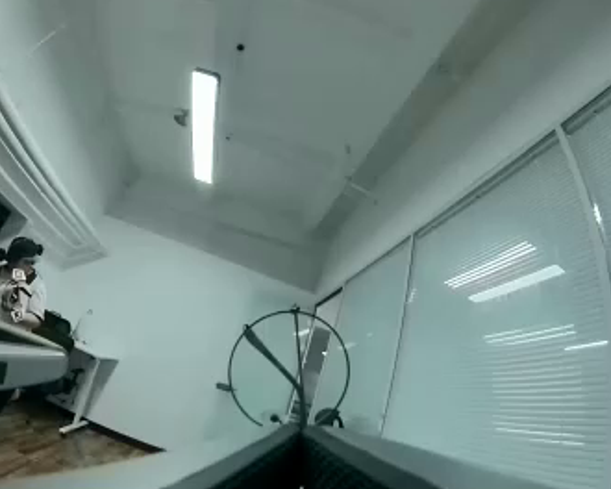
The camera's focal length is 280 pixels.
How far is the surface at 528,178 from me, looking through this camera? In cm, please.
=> 109.9 cm
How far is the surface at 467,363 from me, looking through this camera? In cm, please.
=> 100.2 cm
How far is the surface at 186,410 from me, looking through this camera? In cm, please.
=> 274.6 cm
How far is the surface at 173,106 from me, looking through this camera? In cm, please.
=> 279.7 cm
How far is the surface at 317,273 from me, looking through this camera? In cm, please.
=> 410.9 cm
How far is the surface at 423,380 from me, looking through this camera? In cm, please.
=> 120.0 cm
